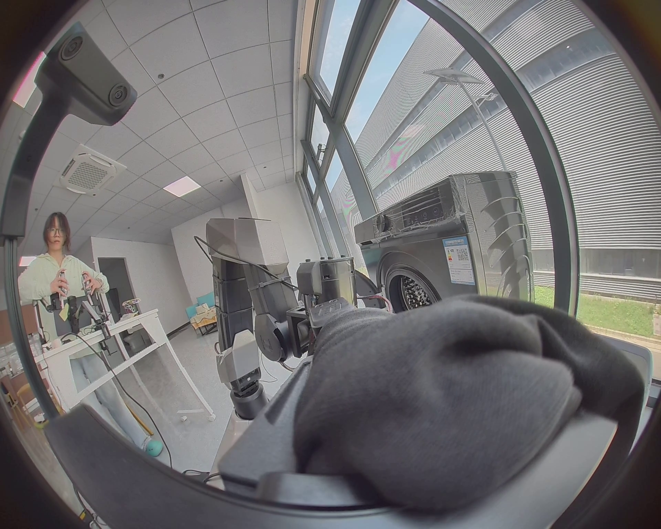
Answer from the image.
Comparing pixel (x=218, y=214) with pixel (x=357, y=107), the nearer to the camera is pixel (x=357, y=107).
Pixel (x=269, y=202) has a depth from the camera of 4.83 meters.
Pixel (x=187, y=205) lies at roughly 3.79 meters from the camera.
